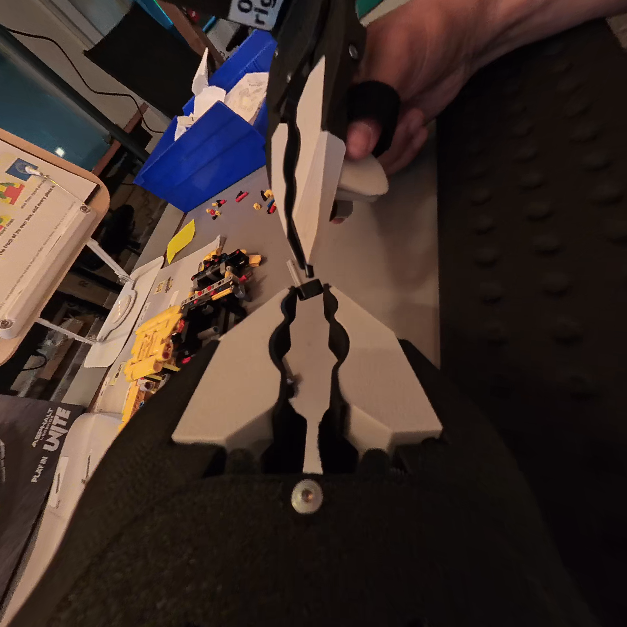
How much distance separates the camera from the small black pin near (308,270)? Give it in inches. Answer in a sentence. The z-distance from the camera to the small black pin near (308,270) is 5.9 in.
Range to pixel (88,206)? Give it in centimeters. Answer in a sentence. The depth of pixel (88,206) is 40.1 cm.
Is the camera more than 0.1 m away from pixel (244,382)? no
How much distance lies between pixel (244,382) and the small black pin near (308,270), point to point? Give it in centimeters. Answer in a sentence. The segment joining pixel (244,382) and the small black pin near (308,270) has a length of 8.6 cm.
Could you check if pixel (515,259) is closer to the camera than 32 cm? yes
